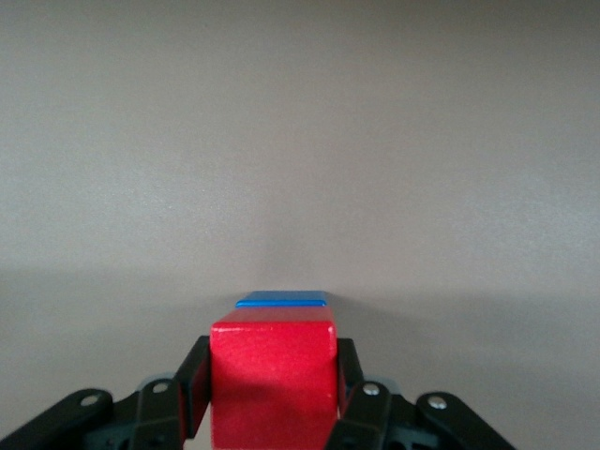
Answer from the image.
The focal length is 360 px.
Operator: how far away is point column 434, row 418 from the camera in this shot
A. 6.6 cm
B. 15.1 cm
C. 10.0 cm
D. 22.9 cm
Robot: C
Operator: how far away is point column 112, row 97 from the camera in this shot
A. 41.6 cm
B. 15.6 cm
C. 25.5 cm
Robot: C
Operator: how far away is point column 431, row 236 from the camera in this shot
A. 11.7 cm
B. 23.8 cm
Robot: B
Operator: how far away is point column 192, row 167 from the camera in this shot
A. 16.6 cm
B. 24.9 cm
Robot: B
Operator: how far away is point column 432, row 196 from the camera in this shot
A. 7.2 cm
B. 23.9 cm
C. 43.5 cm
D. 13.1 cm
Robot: B
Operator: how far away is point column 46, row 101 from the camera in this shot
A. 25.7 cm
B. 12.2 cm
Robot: A
